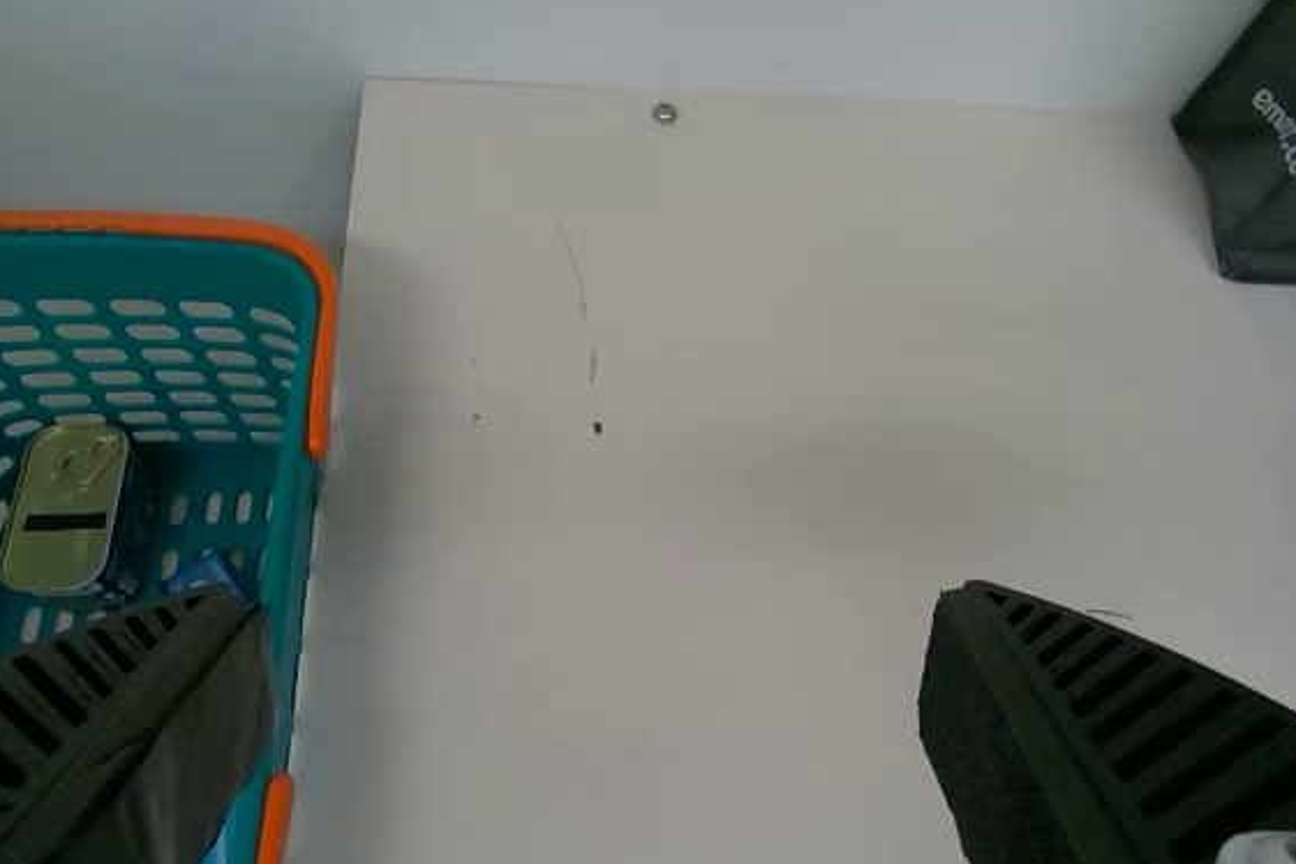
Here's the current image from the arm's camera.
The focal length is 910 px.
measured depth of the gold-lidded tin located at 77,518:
49 centimeters
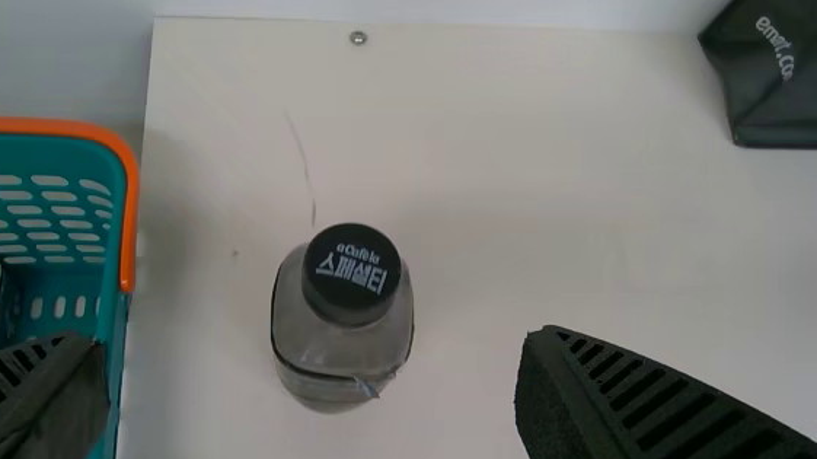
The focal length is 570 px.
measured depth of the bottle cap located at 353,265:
22 centimeters
